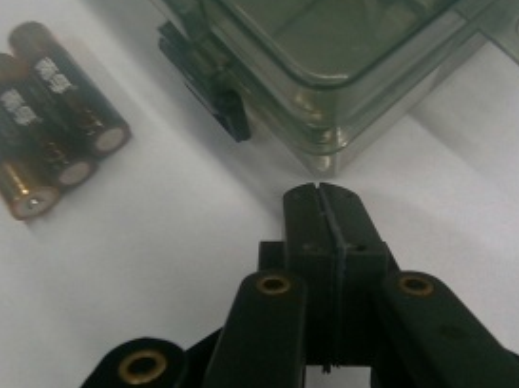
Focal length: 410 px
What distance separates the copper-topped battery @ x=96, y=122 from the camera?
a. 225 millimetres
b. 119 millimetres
b
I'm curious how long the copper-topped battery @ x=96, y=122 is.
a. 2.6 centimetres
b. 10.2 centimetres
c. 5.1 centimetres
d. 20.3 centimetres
c
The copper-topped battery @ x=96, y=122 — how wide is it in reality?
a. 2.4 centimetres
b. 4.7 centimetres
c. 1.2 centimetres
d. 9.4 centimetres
c
